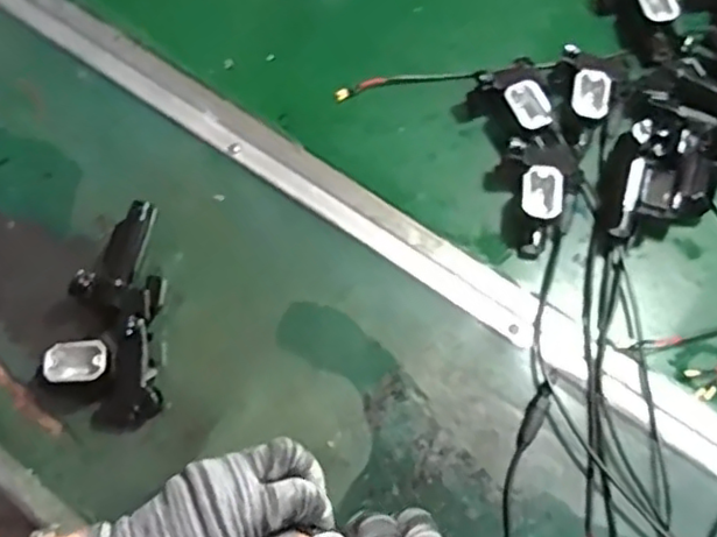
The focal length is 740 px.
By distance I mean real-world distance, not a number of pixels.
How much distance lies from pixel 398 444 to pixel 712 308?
0.818 ft

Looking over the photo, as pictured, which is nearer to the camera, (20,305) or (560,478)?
(560,478)

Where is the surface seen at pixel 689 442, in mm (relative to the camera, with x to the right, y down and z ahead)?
(221, 116, 492)

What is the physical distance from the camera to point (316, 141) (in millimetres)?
605

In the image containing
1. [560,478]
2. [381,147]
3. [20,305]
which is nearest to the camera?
[560,478]

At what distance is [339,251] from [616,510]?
259 millimetres

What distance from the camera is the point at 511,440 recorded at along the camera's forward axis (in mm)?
505

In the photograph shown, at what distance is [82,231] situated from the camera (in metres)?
0.569

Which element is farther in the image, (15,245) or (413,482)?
(15,245)

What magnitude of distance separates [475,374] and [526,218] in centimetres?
12.5

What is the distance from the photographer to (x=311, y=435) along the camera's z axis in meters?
0.500

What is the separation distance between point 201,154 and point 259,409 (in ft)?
0.687

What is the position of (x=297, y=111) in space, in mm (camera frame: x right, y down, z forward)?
(-50, -131, 614)

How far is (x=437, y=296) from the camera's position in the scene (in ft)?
1.724

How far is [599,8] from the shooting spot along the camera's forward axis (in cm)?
63.9

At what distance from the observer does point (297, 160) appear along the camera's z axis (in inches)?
23.28

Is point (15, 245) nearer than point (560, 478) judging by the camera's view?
No

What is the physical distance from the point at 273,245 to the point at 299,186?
0.053 m

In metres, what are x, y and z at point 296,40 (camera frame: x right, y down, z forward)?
(-0.053, -0.198, 0.639)

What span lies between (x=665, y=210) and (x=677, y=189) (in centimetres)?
2.0

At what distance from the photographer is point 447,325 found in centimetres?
52.4

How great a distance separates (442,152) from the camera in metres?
0.596

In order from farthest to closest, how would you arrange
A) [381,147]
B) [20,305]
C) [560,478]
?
[381,147] > [20,305] > [560,478]
